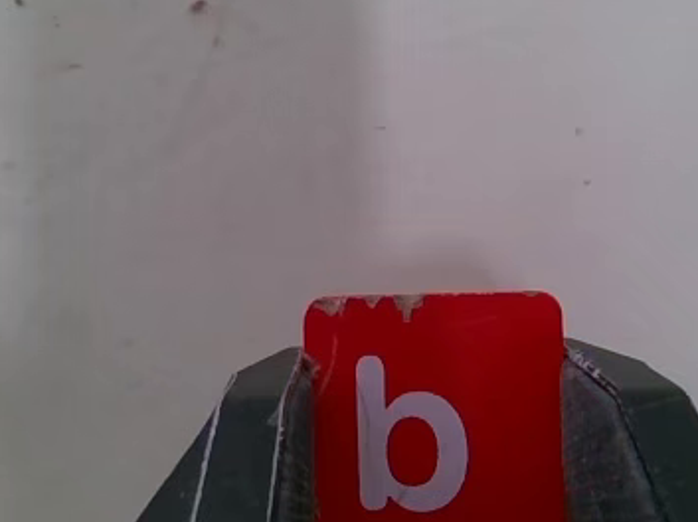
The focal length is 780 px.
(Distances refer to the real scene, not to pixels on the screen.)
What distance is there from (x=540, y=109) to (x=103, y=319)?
2.78 inches

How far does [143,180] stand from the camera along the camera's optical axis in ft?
0.381

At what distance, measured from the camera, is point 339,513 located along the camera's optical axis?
92 mm

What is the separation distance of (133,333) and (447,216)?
4.9 cm

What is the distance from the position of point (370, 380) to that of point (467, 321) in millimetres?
14

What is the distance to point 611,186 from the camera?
0.112 metres

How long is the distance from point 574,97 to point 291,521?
0.245 ft

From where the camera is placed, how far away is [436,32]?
0.114 m

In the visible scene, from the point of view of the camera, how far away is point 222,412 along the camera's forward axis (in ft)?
0.258

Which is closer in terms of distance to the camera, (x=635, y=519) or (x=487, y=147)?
(x=635, y=519)

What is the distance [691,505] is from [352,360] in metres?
0.044

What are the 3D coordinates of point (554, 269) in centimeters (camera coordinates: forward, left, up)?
(11.2, -3.0, -0.1)

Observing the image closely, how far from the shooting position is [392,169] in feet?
0.375

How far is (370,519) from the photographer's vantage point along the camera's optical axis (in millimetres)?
93

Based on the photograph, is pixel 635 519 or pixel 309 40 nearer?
pixel 635 519

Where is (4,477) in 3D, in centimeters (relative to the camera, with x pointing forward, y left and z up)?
(11.3, 5.1, -3.2)

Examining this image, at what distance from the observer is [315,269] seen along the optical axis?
114 mm

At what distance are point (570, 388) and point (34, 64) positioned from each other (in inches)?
3.52

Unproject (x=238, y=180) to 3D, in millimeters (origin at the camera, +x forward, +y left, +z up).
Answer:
(116, 16, 12)

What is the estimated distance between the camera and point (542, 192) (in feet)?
0.369
